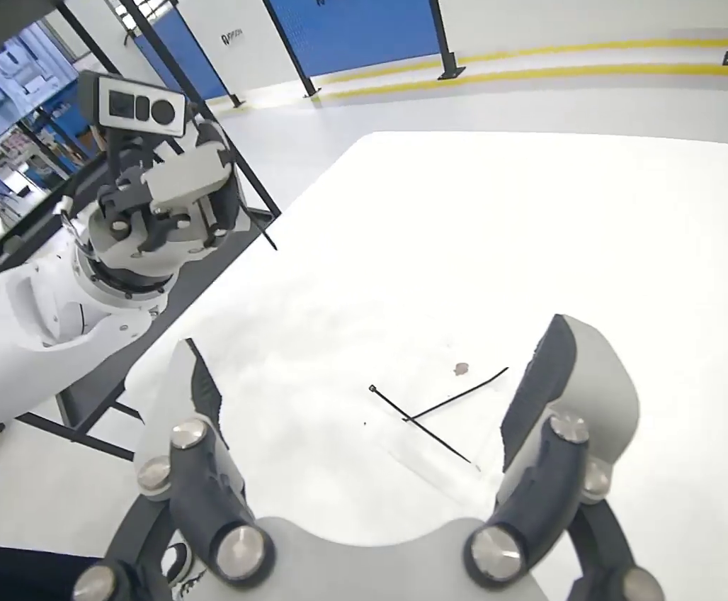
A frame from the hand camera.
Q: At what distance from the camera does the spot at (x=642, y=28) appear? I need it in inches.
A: 41.8
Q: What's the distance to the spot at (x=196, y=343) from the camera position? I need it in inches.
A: 17.9
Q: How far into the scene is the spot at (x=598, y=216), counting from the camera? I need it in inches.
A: 12.9
